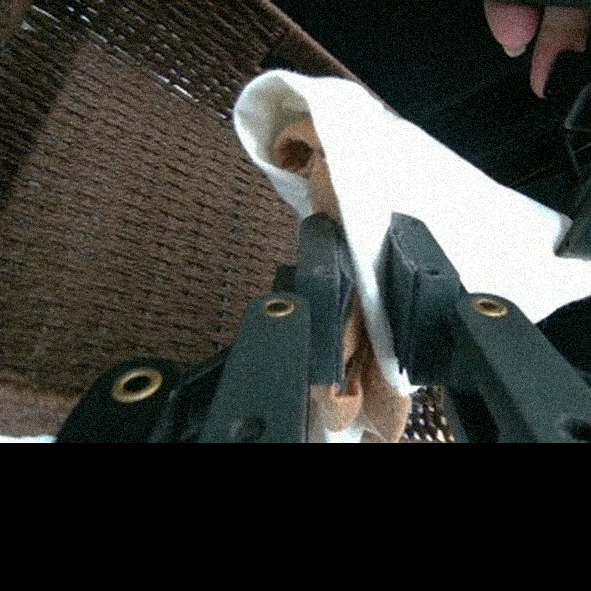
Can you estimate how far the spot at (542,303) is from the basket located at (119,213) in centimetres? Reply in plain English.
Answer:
Measured in 3D, the distance from the basket located at (119,213) to the spot at (542,303) is 25.4 cm.
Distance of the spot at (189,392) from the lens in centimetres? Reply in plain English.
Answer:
From the lens, the spot at (189,392) is about 6.5 cm away.
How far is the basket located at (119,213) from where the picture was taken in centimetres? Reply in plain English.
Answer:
The distance from the camera to the basket located at (119,213) is 27.6 cm.
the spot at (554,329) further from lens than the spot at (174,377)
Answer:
Yes.
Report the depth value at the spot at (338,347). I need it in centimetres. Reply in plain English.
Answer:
The estimated depth of the spot at (338,347) from the camera is 8.0 cm.
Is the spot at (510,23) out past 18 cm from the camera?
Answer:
No.
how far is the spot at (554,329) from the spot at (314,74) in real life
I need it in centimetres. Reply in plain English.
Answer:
The 3D distance between the spot at (314,74) and the spot at (554,329) comes to 161.4 cm.
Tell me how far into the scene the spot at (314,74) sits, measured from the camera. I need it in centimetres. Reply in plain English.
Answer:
The distance between the lens and the spot at (314,74) is 32.0 cm.
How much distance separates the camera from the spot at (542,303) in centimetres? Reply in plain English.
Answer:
The range from the camera to the spot at (542,303) is 16.7 cm.
